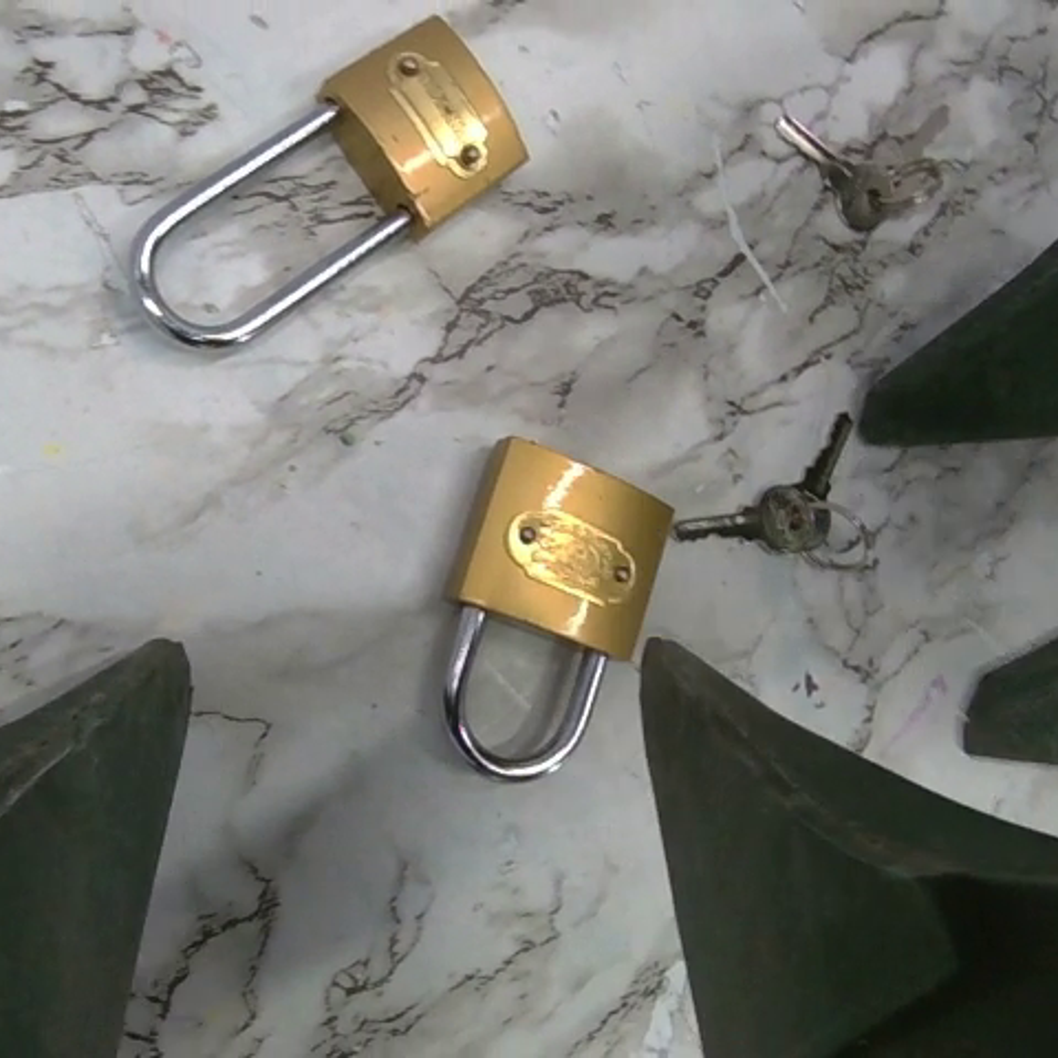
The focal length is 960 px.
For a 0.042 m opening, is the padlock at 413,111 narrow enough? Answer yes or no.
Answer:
Yes.
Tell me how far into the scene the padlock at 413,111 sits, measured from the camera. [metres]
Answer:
0.160 m.
